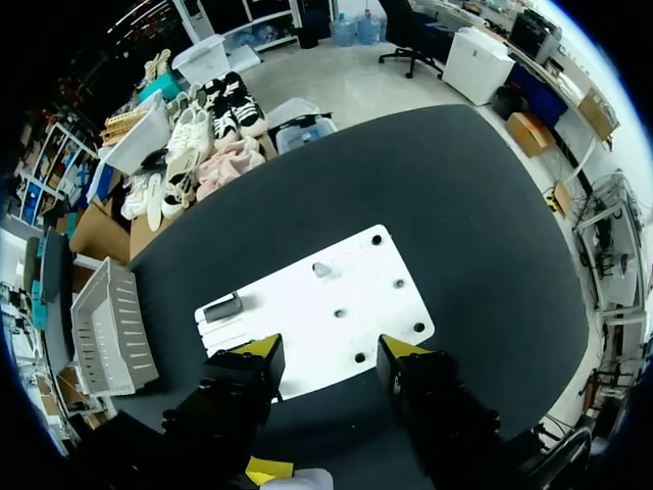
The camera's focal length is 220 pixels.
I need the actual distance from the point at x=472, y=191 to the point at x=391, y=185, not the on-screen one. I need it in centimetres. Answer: 14.1
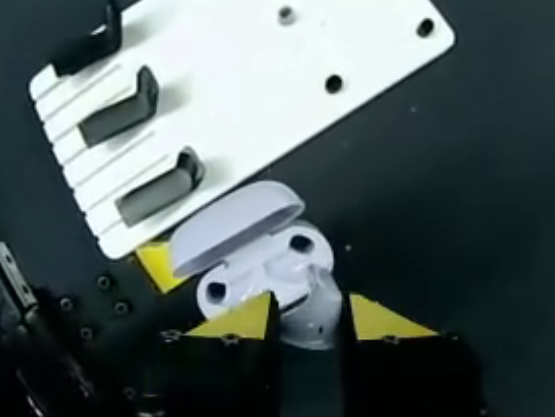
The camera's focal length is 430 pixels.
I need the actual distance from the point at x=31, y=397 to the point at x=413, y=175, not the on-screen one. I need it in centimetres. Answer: 26.3
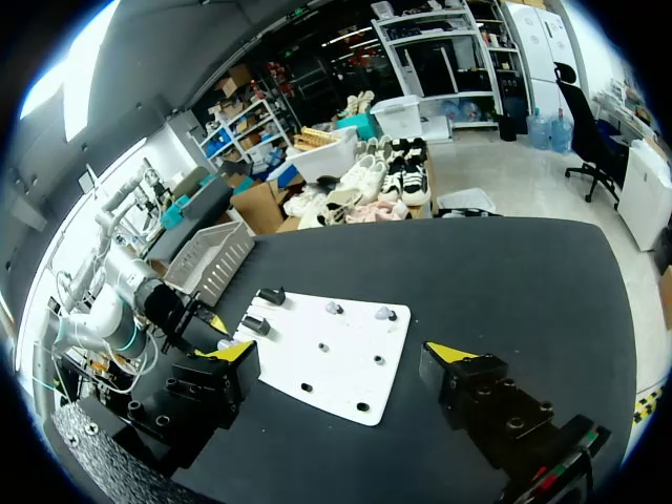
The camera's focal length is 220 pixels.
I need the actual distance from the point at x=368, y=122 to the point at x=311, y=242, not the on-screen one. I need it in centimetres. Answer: 112.6
